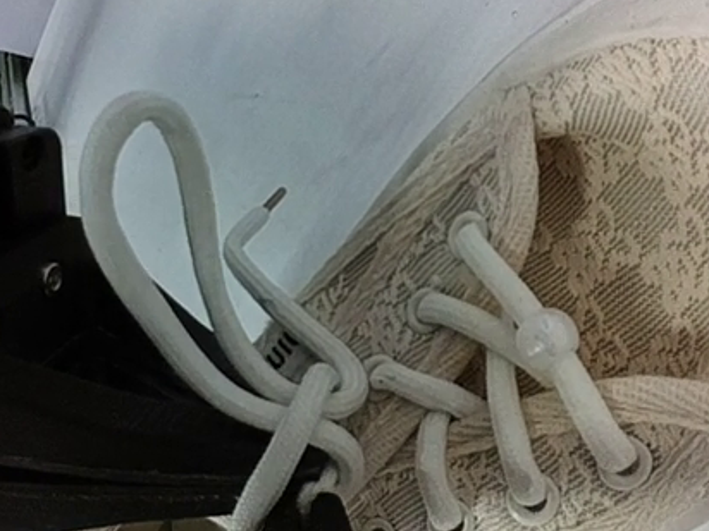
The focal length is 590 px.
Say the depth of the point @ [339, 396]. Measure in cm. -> About 10.1 centimeters from the camera.
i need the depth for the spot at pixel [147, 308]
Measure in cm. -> 9.3 centimeters or so.
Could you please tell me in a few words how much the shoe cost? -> Can't tell from the photo.
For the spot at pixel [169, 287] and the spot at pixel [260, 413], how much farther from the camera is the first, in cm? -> The spot at pixel [169, 287] is farther by 17.6 centimeters.
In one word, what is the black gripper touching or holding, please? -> Shoelace
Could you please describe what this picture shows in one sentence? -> A close-up of a beige, lace-patterned shoe with white laces, with a black gripper at the left and a white surface behind.
